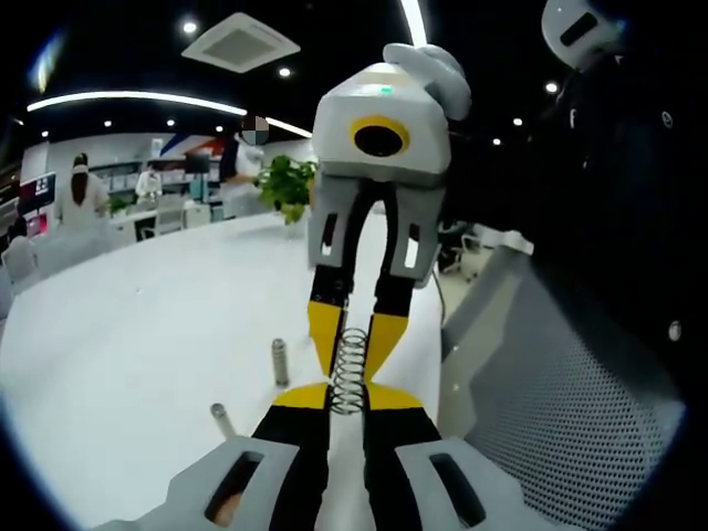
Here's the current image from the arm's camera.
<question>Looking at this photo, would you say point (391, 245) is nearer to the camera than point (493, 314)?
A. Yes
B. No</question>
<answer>A</answer>
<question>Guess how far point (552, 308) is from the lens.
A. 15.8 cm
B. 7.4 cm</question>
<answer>A</answer>
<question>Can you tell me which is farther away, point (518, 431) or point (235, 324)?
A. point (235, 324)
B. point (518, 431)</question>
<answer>A</answer>
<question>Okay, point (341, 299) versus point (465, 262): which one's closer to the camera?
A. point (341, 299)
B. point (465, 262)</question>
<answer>A</answer>
